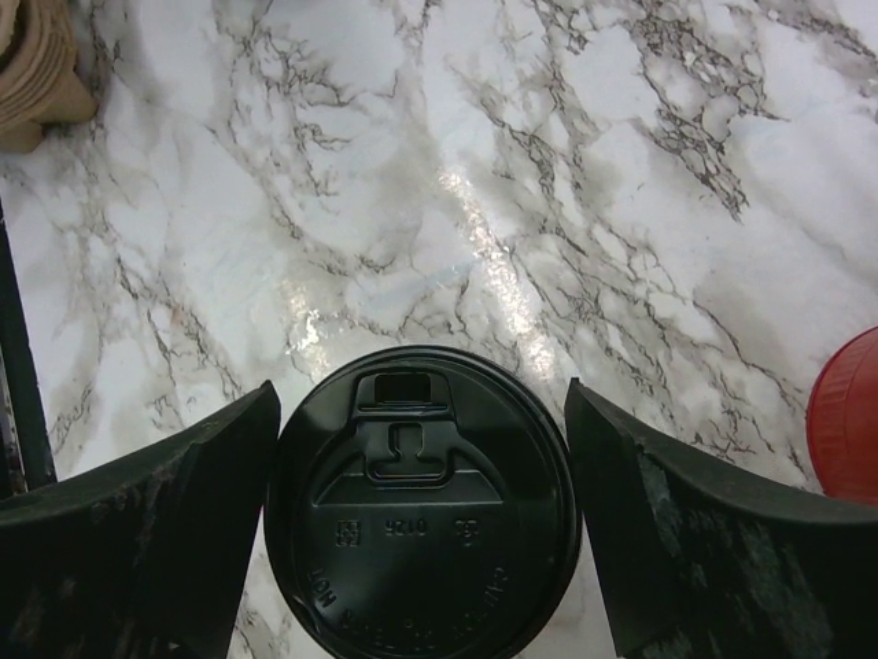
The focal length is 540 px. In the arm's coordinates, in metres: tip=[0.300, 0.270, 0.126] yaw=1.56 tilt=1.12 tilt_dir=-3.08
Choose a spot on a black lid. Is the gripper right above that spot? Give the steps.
Black lid: at (425, 525)
Where the gripper would land: (420, 403)
Offset right in the image ~ 0.002 m
Offset up in the image ~ -0.031 m
Image right, in the arm's axes = (cos(yaw), sin(yaw)) = (cos(1.56), sin(1.56)) = (0.011, 1.000)
Image up, in the arm's axes = (-sin(yaw), cos(yaw)) = (-1.000, 0.011)
Move = offset right * image right + offset up * image up = 0.002 * (0.011, 1.000) + (-0.031) * (-1.000, 0.011) = (0.031, 0.002) m
Target = tip + move = (0.300, 0.270) + (0.031, 0.002) = (0.331, 0.272) m
Distance to move = sqrt(0.031**2 + 0.002**2) = 0.031 m
Lined up (within 0.02 m)? 0.031 >= 0.02, so no
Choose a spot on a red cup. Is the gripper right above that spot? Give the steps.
Red cup: at (843, 408)
Where the gripper would land: (420, 403)
Offset right in the image ~ 0.152 m
Offset up in the image ~ 0.004 m
Image right, in the arm's axes = (cos(yaw), sin(yaw)) = (cos(1.56), sin(1.56)) = (0.011, 1.000)
Image up, in the arm's axes = (-sin(yaw), cos(yaw)) = (-1.000, 0.011)
Move = offset right * image right + offset up * image up = 0.152 * (0.011, 1.000) + 0.004 * (-1.000, 0.011) = (-0.002, 0.152) m
Target = tip + move = (0.300, 0.270) + (-0.002, 0.152) = (0.298, 0.422) m
Distance to move = sqrt((-0.002)**2 + 0.152**2) = 0.152 m
Lined up (within 0.02 m)? 0.152 >= 0.02, so no
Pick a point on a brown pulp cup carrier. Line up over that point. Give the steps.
Brown pulp cup carrier: at (41, 88)
Where the gripper would land: (420, 403)
Offset right in the image ~ -0.219 m
Offset up in the image ~ 0.181 m
Image right, in the arm's axes = (cos(yaw), sin(yaw)) = (cos(1.56), sin(1.56)) = (0.011, 1.000)
Image up, in the arm's axes = (-sin(yaw), cos(yaw)) = (-1.000, 0.011)
Move = offset right * image right + offset up * image up = -0.219 * (0.011, 1.000) + 0.181 * (-1.000, 0.011) = (-0.183, -0.217) m
Target = tip + move = (0.300, 0.270) + (-0.183, -0.217) = (0.117, 0.053) m
Distance to move = sqrt((-0.183)**2 + (-0.217)**2) = 0.284 m
Lined up already (within 0.02 m)? 0.284 >= 0.02, so no
